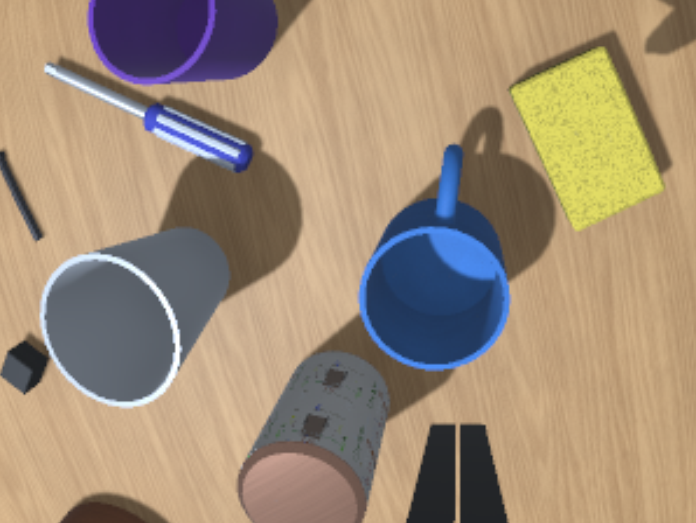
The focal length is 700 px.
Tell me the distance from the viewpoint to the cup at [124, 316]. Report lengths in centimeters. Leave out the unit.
41.0
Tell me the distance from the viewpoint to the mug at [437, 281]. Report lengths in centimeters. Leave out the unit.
41.5
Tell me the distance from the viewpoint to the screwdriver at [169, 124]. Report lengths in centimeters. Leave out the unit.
40.1
